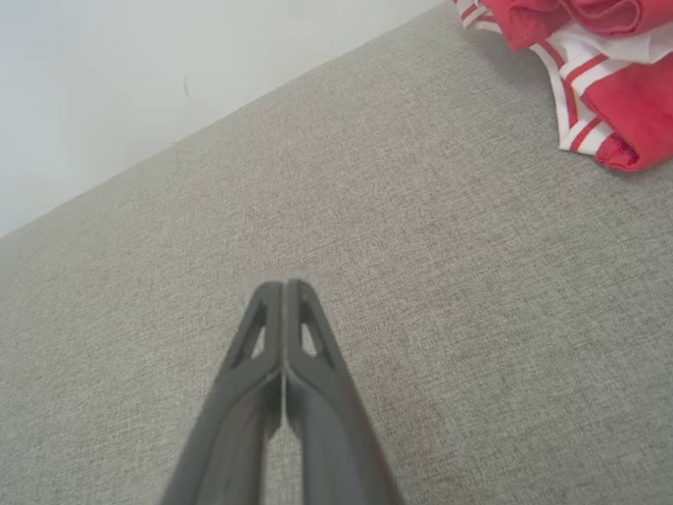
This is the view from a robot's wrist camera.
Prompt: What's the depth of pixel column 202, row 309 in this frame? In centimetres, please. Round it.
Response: 23cm

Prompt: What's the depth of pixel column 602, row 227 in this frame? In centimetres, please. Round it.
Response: 18cm

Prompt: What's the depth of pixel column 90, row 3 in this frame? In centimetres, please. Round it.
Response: 49cm

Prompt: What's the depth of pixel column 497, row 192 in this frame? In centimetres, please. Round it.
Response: 21cm

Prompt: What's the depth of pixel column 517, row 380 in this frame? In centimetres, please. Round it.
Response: 15cm

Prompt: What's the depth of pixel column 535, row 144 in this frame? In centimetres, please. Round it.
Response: 22cm

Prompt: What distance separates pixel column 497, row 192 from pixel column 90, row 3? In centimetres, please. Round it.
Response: 49cm

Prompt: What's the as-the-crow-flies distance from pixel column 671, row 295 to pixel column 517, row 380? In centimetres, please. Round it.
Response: 5cm

